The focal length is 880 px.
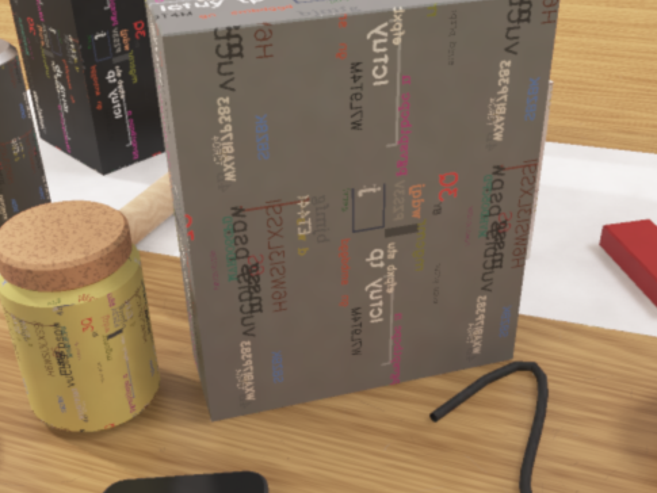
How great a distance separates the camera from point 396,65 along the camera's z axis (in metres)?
0.37

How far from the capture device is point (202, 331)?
0.41 meters

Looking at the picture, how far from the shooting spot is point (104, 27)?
0.64m

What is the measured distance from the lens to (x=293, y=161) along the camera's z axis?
1.251ft

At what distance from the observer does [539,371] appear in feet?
1.53

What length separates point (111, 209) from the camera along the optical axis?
425 millimetres

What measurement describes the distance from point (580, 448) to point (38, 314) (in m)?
0.26

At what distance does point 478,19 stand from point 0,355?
31.8 centimetres

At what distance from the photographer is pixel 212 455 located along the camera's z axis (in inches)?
16.68

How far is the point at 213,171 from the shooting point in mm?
373

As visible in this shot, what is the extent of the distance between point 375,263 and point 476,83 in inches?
3.76

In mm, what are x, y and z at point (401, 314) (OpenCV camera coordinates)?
(37, 35, 442)

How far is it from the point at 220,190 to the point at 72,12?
11.96 inches

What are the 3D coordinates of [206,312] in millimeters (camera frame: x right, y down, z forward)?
(-57, 31, 408)

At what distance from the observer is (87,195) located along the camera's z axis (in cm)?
65.5

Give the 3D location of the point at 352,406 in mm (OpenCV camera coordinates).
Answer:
(13, 83, 452)

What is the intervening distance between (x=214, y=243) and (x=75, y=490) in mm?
136
